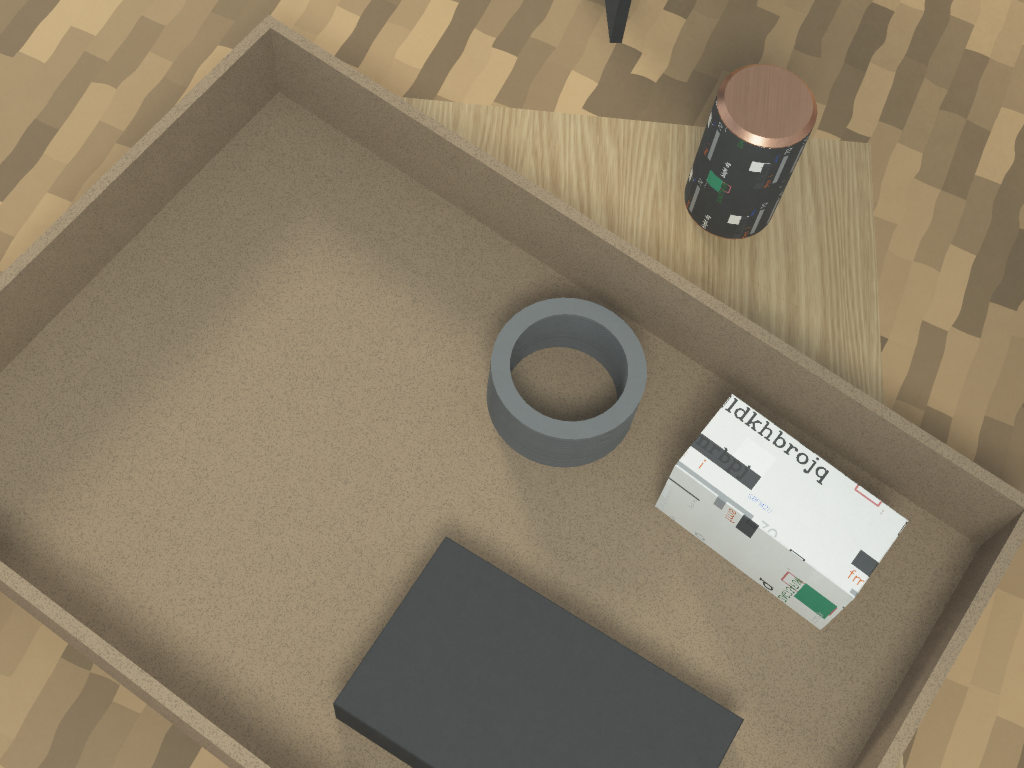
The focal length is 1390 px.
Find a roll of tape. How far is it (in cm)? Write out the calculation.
Location: (582, 336)
Edge pixels: (533, 460), (593, 303)
Apparent size = sqrt((593 - 533)^2 + (460 - 303)^2) = 168 px
Real size ≈ 10.9 cm
Depth = focal length * real size / apparent size = 1390 * 10.9 / 168 = 90.2 cm
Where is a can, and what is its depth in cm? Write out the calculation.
Location: (749, 150)
Edge pixels: (703, 133), (793, 169)
Apparent size = sqrt((793 - 703)^2 + (169 - 133)^2) = 97 px
Real size ≈ 6.4 cm
Depth = focal length * real size / apparent size = 1390 * 6.4 / 97 = 91.7 cm
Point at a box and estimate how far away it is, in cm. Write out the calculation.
Location: (779, 512)
Edge pixels: (689, 448), (867, 577)
Apparent size = sqrt((867 - 689)^2 + (577 - 448)^2) = 220 px
Real size ≈ 12.8 cm
Depth = focal length * real size / apparent size = 1390 * 12.8 / 220 = 80.9 cm
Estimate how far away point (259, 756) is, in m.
0.81
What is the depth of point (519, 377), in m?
0.93
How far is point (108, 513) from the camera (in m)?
0.87
